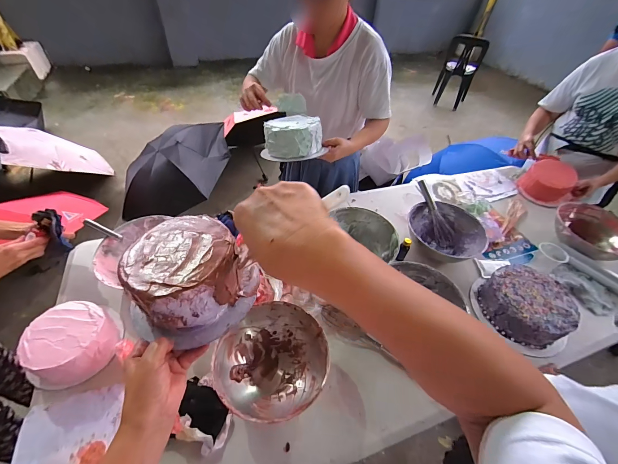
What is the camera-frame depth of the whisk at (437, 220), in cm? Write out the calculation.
Opposite edges: (424, 181), (443, 247)
Physical size across the view ≈ 24.1 cm
Apparent size = √((443 − 424)² + (247 − 181)²) = 69 px
Focal length ≈ 290 px
Distance from the camera = focal length × physical size / apparent size = 290 × 24.1 / 69 = 101.3 cm
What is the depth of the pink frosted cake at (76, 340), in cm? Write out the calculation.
Opposite edges: (18, 340), (120, 340)
Physical size across the view ≈ 23.0 cm
Apparent size = 120 − 18 = 102 px
Distance from the camera = focal length × physical size / apparent size = 290 × 23.0 / 102 = 65.4 cm
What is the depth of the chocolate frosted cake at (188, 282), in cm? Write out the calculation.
Opposite edges: (117, 277), (260, 277)
Physical size across the view ≈ 20.8 cm
Apparent size = 260 − 117 = 143 px
Distance from the camera = focal length × physical size / apparent size = 290 × 20.8 / 143 = 42.2 cm
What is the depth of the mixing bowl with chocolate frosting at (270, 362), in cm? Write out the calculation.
Opposite edges: (270, 301), (270, 423)
Physical size across the view ≈ 27.3 cm
Apparent size = 423 − 301 = 122 px
Distance from the camera = focal length × physical size / apparent size = 290 × 27.3 / 122 = 64.9 cm
